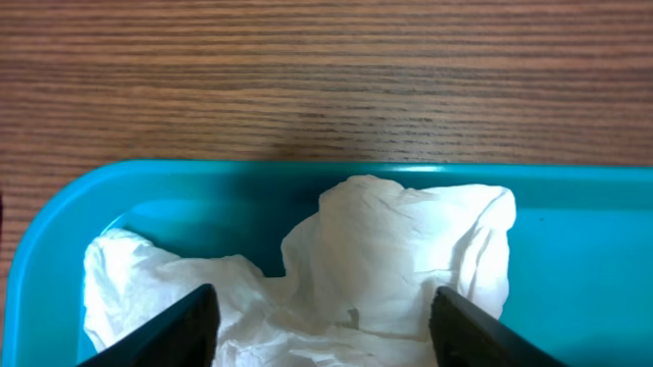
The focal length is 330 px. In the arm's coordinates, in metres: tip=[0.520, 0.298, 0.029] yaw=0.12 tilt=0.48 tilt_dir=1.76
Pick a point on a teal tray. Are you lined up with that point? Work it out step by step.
Teal tray: at (571, 254)
Where the gripper would land: (323, 299)
Error right in the picture ≈ 0.092 m
Error up in the picture ≈ 0.010 m
Picture right, in the arm's axes = (cos(yaw), sin(yaw)) = (cos(0.12), sin(0.12)) = (0.993, 0.120)
Picture up, in the arm's axes = (-sin(yaw), cos(yaw)) = (-0.120, 0.993)
Move = error right × picture right + error up × picture up = 0.092 × (0.993, 0.120) + 0.010 × (-0.120, 0.993) = (0.090, 0.021) m
Target = tip + move = (0.520, 0.298) + (0.090, 0.021) = (0.610, 0.319) m
Length of the move = √(0.090² + 0.021²) = 0.092 m
Lined up (within 0.02 m)? 0.092 ≥ 0.02, so no
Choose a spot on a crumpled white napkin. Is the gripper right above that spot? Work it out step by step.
Crumpled white napkin: at (388, 265)
Where the gripper would land: (323, 299)
Error right in the picture ≈ 0.019 m
Error up in the picture ≈ 0.011 m
Picture right, in the arm's axes = (cos(yaw), sin(yaw)) = (cos(0.12), sin(0.12)) = (0.993, 0.120)
Picture up, in the arm's axes = (-sin(yaw), cos(yaw)) = (-0.120, 0.993)
Move = error right × picture right + error up × picture up = 0.019 × (0.993, 0.120) + 0.011 × (-0.120, 0.993) = (0.018, 0.013) m
Target = tip + move = (0.520, 0.298) + (0.018, 0.013) = (0.538, 0.311) m
Length of the move = √(0.018² + 0.013²) = 0.022 m
Lined up (within 0.02 m)? 0.022 ≥ 0.02, so no
